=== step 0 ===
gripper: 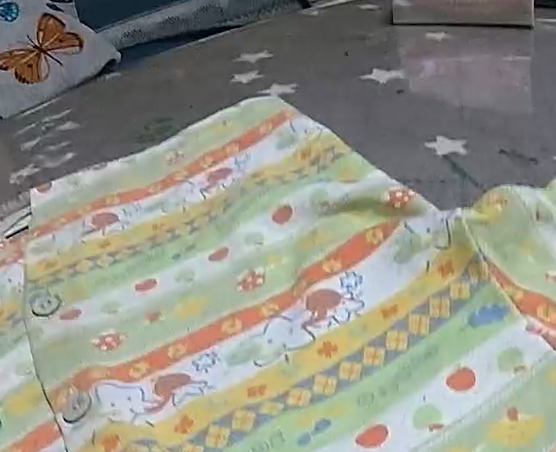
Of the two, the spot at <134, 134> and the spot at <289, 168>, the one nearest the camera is the spot at <289, 168>.
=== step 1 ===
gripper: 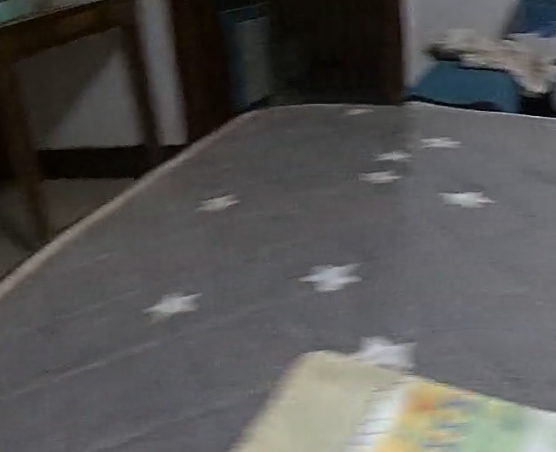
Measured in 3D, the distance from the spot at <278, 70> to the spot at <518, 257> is 350.3 centimeters.
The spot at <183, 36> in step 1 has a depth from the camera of 230.7 centimeters.
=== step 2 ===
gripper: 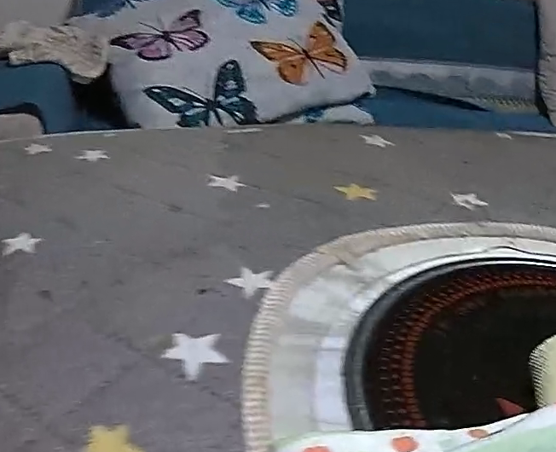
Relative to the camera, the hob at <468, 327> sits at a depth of 29.0 centimeters.
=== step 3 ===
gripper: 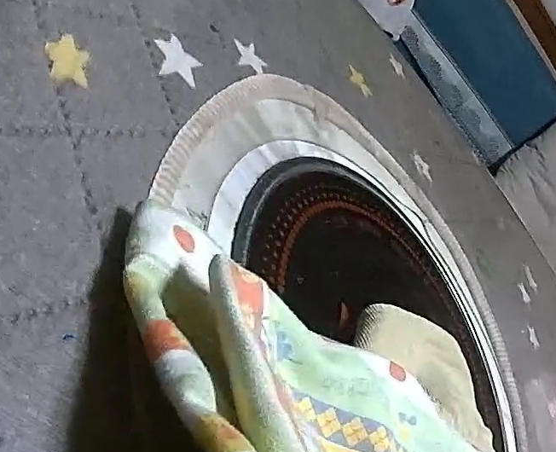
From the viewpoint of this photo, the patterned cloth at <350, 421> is 18.8 centimeters away.
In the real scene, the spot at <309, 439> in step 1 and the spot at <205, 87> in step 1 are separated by 236.0 centimeters, point to point.
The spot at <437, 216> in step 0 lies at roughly 24.6 centimeters from the camera.
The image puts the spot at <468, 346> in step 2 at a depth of 27.7 centimeters.
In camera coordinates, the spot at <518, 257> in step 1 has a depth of 31.0 centimeters.
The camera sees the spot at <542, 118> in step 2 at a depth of 187.3 centimeters.
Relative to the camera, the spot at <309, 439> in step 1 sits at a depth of 19.6 centimeters.
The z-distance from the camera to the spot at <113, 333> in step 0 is 24.3 centimeters.
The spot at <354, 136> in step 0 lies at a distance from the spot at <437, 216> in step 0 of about 11.7 centimeters.
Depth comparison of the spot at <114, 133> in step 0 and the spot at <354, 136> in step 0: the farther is the spot at <114, 133> in step 0.
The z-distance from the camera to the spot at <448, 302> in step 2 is 30.9 centimeters.
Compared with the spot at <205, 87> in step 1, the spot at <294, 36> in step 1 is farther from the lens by 128.3 centimeters.
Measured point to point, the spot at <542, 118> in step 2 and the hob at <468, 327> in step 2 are 179.3 centimeters apart.
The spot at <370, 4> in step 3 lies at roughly 146.0 centimeters from the camera.
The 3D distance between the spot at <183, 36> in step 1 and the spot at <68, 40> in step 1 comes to 48.3 centimeters.
